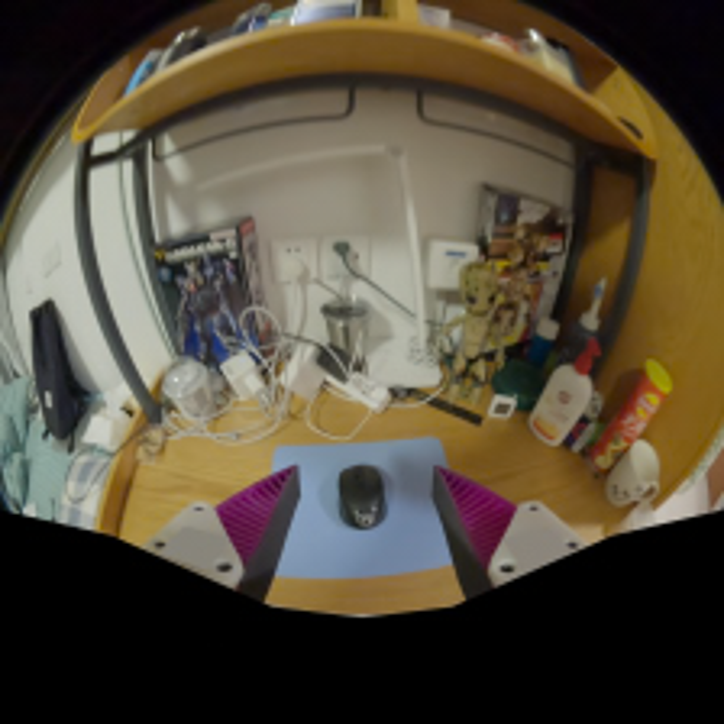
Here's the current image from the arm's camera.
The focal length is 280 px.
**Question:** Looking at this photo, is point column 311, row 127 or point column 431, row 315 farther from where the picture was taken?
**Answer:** point column 431, row 315

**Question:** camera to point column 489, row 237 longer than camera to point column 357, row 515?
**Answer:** yes

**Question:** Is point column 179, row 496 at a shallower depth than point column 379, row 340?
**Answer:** yes

